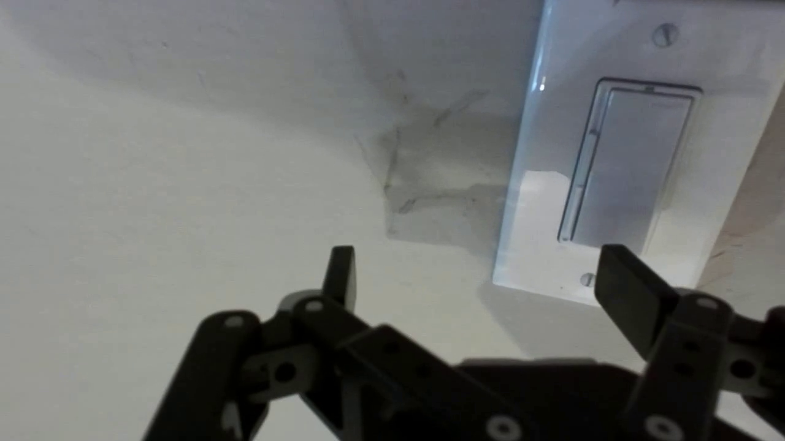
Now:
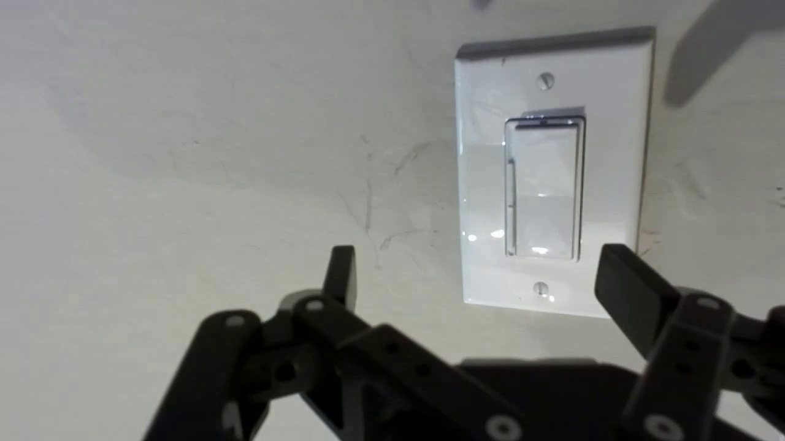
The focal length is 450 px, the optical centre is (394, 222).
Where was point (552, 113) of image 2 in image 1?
[663, 79]
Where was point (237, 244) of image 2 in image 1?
[212, 183]
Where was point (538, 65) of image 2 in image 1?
[662, 13]
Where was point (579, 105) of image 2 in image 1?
[700, 72]
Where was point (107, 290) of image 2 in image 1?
[34, 217]
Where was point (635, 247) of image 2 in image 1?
[710, 249]
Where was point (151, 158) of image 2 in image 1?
[98, 57]
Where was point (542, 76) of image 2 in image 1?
[663, 27]
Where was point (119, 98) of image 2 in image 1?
out of view
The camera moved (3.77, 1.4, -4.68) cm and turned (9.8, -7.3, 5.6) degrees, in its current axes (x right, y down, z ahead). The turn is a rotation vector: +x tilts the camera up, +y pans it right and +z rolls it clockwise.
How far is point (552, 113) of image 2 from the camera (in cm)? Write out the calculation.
Match in image 1: (663, 79)
Lens distortion: small
Without the rotation = (663, 79) rotated by (-9.8, 7.3, -5.6) degrees = (720, 123)
Shift in x = 720 - 552 = 168 px
Pixels from centre = 720 - 394 = 326 px
Depth = (focal length · move right - pixels from centre · move ahead) / shift = (450 · 3.77 - 326 · (-4.68)) / 168 = (1696.5 - (-1525.68)) / 168 = 3222.18 / 168 = 19.2 cm
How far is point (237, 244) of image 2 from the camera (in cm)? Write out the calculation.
Match in image 1: (212, 183)
Lens distortion: small
Without the rotation = (212, 183) rotated by (-9.8, 7.3, -5.6) degrees = (276, 275)
Shift in x = 276 - 237 = 39 px
Pixels from centre = 276 - 394 = -118 px
Depth = (focal length · move right - pixels from centre · move ahead) / shift = (450 · 3.77 - (-118) · (-4.68)) / 39 = (1696.5 - 552.24) / 39 = 1144.26 / 39 = 29.3 cm
